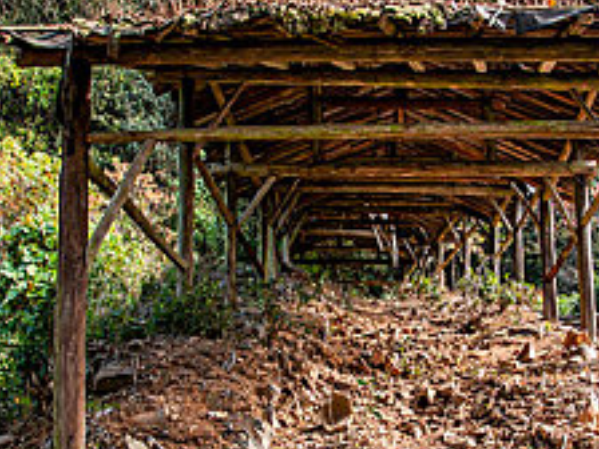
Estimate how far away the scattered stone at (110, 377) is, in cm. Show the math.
Edges: (91, 383), (135, 374)
Physical size ≈ 38.7 cm
Size in pixels = √((135 − 91)² + (383 − 374)²) = 45 px
Focal length ≈ 790 px
Depth = focal length × physical size / size in pixels = 790 × 38.7 / 45 = 679.4 cm
